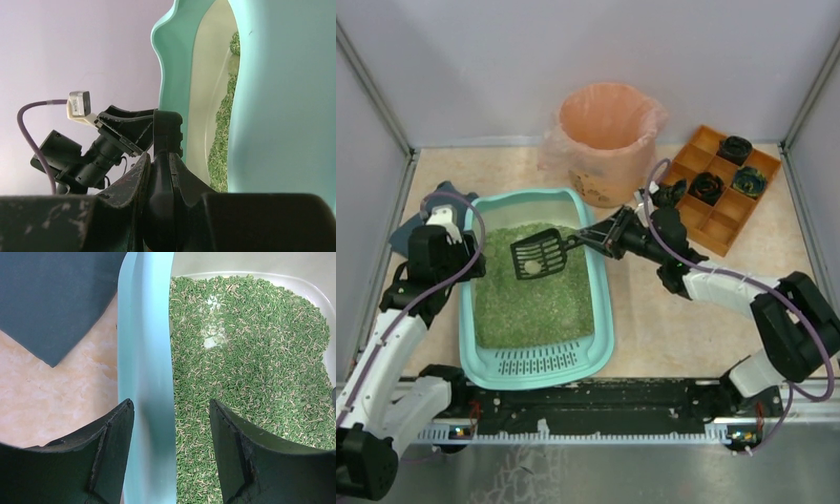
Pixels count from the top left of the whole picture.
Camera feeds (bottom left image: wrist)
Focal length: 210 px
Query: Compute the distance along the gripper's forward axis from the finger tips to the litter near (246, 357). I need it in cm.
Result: Approx. 12.7 cm.
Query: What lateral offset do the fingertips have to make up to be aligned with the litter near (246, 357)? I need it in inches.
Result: About 4.1 in right.
